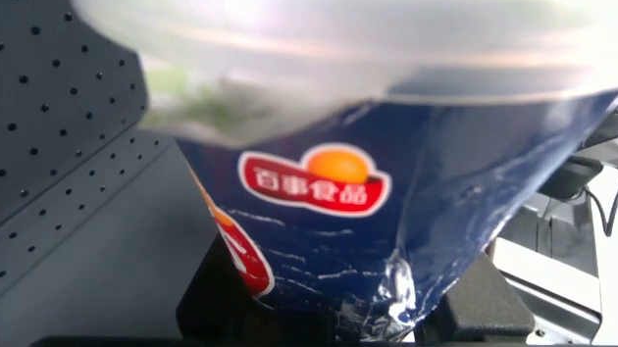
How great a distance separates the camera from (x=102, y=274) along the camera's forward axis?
27.2cm

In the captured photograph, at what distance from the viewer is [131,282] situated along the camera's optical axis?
0.27 metres

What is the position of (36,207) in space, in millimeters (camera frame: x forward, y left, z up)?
(257, 219, -27)

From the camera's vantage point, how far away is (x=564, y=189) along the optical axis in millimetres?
471

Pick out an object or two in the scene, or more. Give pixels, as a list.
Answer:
- can (388,192)

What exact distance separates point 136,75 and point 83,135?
73 mm

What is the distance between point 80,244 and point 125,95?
0.465 ft

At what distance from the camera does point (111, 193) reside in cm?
31.9

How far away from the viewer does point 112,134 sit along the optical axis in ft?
0.98

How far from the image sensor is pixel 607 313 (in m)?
0.39

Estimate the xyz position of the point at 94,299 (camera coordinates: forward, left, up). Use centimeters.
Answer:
(25.9, 17.4, -10.3)

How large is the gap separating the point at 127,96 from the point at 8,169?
0.356ft

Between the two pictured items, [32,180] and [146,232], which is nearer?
[32,180]

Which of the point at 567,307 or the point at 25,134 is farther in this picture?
the point at 567,307

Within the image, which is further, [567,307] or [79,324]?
[567,307]

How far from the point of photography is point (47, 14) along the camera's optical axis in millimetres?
222

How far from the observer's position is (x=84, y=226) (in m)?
0.30
